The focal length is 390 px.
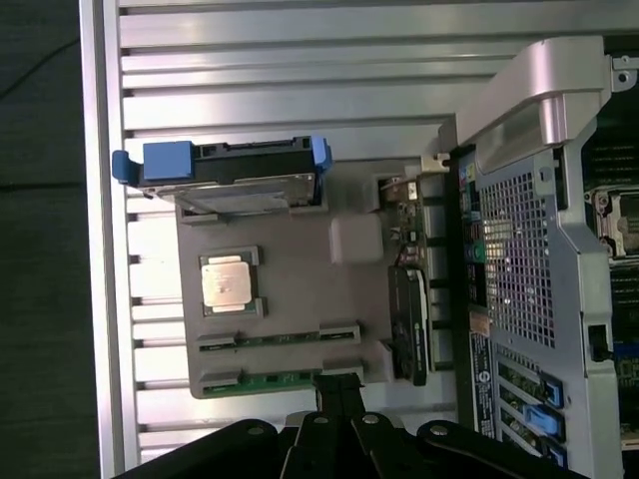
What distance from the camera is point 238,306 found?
35.2 centimetres

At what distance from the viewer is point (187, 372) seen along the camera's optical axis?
0.368m

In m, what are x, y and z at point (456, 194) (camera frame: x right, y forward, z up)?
(0.127, 0.360, 0.046)

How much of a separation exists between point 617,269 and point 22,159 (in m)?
1.503

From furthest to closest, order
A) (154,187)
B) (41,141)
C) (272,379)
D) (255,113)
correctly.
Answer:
(41,141)
(255,113)
(272,379)
(154,187)

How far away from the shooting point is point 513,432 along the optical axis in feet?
1.050

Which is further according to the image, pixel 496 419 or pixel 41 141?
pixel 41 141

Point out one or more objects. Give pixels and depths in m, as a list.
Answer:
- gray holder [300,284]: 0.366 m
- ram [268,380]: 0.351 m

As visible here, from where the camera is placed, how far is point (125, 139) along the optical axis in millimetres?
377

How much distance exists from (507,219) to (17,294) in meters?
1.419

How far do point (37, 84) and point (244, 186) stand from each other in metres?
1.384

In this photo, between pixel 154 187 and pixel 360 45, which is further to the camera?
pixel 360 45

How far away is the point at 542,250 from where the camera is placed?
0.794ft

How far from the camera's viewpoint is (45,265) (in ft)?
3.945

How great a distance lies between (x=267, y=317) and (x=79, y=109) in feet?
3.972

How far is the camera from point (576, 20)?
0.387 meters

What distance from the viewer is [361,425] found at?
0.106 metres

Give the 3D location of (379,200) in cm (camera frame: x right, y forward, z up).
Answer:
(5.3, 34.1, 3.8)
